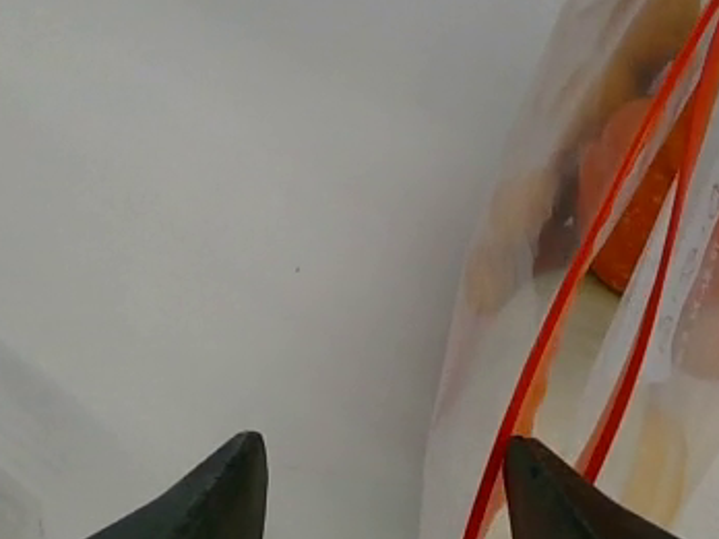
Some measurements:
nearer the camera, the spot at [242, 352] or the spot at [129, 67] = spot at [242, 352]
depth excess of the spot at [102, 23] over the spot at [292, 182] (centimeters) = 7.3
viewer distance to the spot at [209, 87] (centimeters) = 48.2
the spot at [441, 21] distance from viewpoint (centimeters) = 48.0
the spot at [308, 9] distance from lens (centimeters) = 49.8
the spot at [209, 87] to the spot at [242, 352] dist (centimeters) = 16.8
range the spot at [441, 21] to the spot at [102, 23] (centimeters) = 20.8
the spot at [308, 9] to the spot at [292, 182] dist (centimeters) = 12.1
